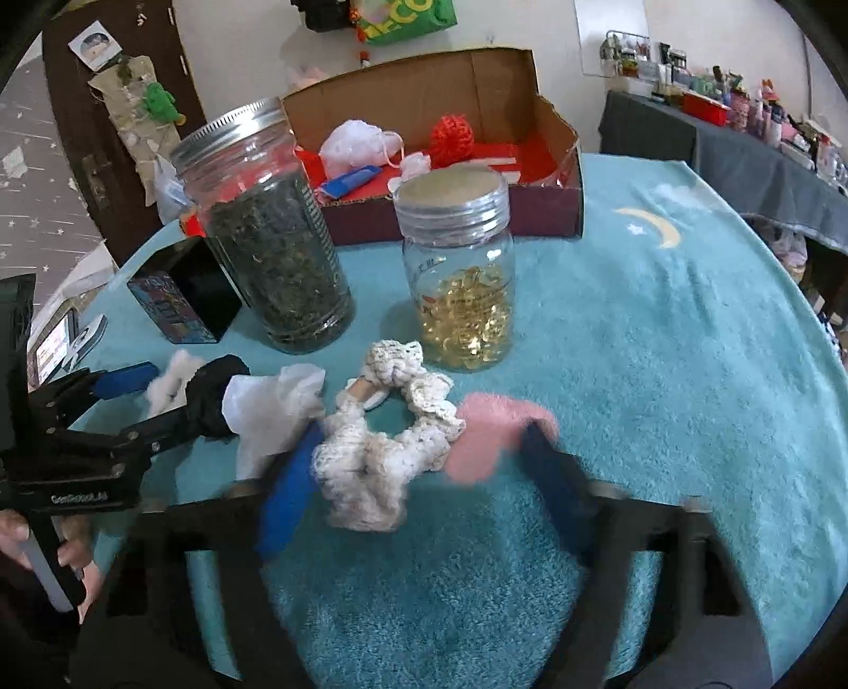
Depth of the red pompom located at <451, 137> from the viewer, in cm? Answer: That's 30.6 centimetres.
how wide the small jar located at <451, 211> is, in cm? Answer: Looks like 4.1 centimetres.
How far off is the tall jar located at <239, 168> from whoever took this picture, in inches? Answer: Roughly 4.0 inches from the viewpoint.
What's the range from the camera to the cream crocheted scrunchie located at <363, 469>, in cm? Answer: Roughly 9.8 centimetres.
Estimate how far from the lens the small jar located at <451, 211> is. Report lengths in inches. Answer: Approximately 3.7 inches.
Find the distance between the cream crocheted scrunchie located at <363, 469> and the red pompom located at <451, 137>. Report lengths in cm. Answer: Somewhere around 33.6 centimetres.
